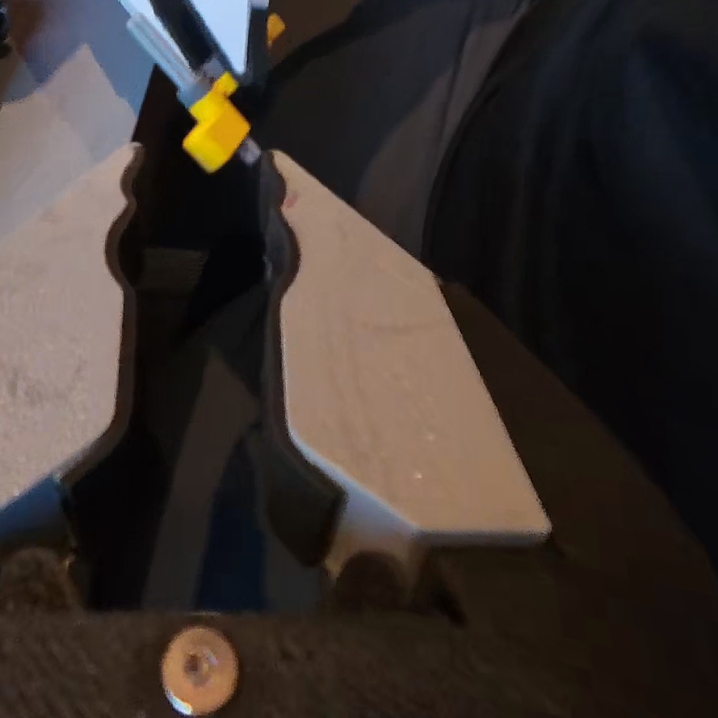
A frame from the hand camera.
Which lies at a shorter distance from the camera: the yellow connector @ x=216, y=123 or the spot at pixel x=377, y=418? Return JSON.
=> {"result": "spot at pixel x=377, y=418"}
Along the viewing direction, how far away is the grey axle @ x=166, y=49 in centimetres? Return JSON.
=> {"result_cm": 12.2}
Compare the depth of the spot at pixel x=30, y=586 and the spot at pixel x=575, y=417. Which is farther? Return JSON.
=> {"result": "spot at pixel x=575, y=417"}
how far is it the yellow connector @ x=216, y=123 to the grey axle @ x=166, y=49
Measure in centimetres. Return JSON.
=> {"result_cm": 2.0}
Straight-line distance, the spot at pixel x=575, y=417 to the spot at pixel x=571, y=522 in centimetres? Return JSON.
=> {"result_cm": 1.4}
